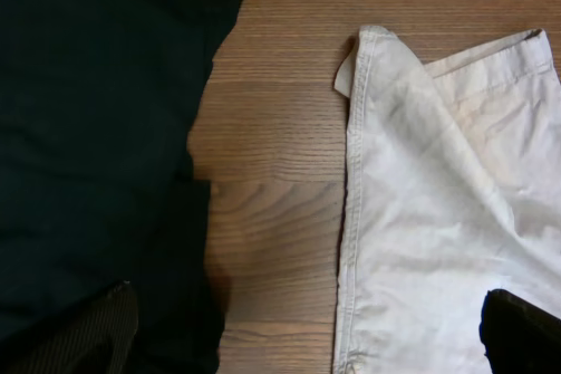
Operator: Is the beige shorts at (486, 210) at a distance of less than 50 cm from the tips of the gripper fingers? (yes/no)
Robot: yes
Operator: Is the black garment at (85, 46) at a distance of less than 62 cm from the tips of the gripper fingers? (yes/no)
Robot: yes
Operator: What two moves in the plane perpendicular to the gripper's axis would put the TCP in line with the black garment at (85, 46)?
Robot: left 18.2 cm and up 3.8 cm
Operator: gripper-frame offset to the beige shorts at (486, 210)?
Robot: right 16.1 cm, down 10.3 cm and forward 21.2 cm
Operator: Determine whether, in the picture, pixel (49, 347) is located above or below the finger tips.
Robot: below
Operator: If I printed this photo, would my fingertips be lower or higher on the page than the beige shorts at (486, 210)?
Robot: lower
